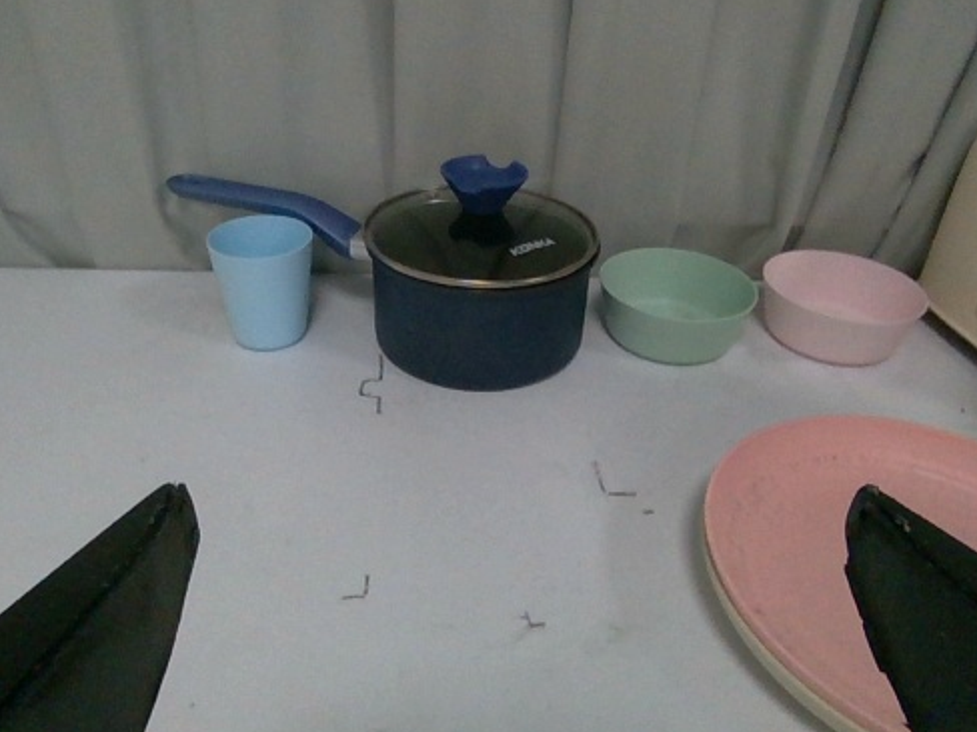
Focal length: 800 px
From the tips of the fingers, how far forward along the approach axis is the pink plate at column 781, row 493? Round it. 28 cm.
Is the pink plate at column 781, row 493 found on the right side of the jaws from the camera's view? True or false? True
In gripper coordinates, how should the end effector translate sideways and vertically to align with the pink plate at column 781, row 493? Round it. 20 cm to the right and 25 cm down.
